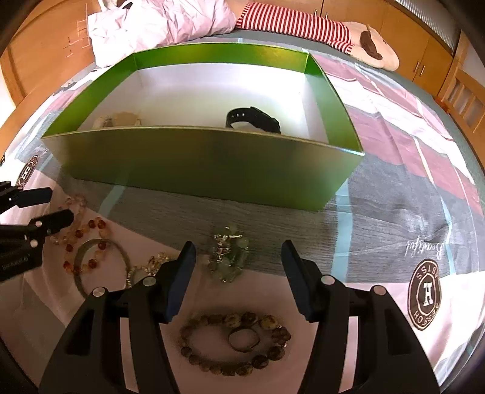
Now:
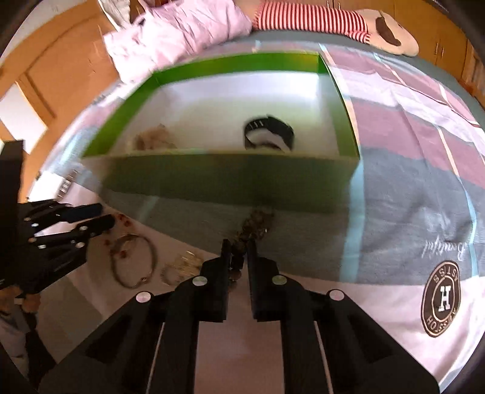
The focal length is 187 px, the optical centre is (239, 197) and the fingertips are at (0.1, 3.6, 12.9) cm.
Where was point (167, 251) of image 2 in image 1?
[137, 251]
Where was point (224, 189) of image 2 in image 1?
[202, 179]
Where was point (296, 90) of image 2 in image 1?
[281, 88]
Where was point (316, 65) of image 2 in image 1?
[304, 63]
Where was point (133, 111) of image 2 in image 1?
[105, 94]
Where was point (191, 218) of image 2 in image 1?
[164, 212]
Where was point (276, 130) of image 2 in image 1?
[261, 124]
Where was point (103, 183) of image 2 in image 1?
[64, 169]
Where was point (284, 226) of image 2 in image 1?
[272, 224]
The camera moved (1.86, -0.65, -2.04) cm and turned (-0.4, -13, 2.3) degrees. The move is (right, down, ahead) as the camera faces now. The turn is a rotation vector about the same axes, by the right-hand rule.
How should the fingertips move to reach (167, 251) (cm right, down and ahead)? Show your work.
In image 1: (137, 251)
Lens distortion: too large to triangulate
Depth by eye ≈ 15.8 cm
Right of the camera ≈ -6.6 cm
Down from the camera ≈ 4.9 cm
From the fingertips = (right, down, depth) - fingertips = (-6.6, 4.9, 15.8) - (0.1, 3.6, 12.9) = (-6.7, 1.3, 2.9) cm
Between the fingers? no
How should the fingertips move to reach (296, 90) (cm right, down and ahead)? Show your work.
In image 1: (281, 88)
Lens distortion: too large to triangulate
Depth by eye ≈ 23.7 cm
Right of the camera ≈ 8.5 cm
Down from the camera ≈ -16.0 cm
From the fingertips = (right, down, depth) - fingertips = (8.5, -16.0, 23.7) - (0.1, 3.6, 12.9) = (8.4, -19.6, 10.8) cm
Between the fingers? no
